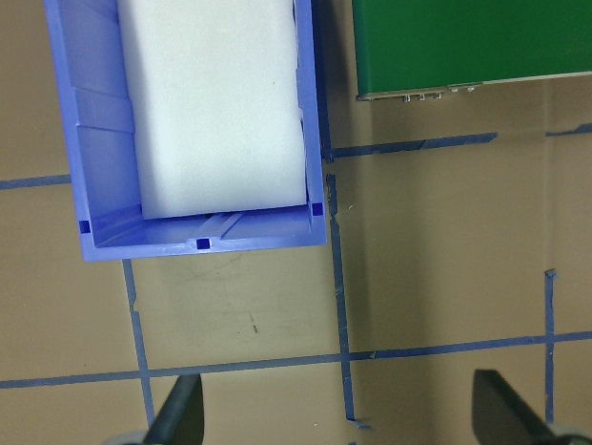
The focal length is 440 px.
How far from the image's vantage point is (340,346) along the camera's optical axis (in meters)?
0.501

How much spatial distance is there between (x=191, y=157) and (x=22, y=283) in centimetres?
25.8

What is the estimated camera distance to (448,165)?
0.465 m

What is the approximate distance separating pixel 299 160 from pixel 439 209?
0.536 feet

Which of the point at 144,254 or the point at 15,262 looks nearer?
the point at 144,254

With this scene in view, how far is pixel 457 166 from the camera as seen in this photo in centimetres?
46.5

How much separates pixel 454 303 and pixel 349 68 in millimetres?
278

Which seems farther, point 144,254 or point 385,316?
point 385,316

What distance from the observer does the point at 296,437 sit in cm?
52.2

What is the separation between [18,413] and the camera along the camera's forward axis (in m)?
0.532

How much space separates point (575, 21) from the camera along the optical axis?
0.366 metres

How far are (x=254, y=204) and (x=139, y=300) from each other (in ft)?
0.606

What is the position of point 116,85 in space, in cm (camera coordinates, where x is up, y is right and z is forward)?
(12.6, -16.5, 41.0)

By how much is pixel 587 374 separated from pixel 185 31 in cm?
56.7

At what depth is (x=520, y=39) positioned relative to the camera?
372mm

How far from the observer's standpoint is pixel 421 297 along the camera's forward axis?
0.488 meters

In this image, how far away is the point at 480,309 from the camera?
0.488 metres

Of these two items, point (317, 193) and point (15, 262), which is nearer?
point (317, 193)

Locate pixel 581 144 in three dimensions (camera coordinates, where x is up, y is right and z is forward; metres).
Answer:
(0.081, 0.298, 0.456)

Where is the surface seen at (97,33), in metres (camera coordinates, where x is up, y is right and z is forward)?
(0.164, -0.173, 0.386)

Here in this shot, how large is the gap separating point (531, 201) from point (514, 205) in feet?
0.060
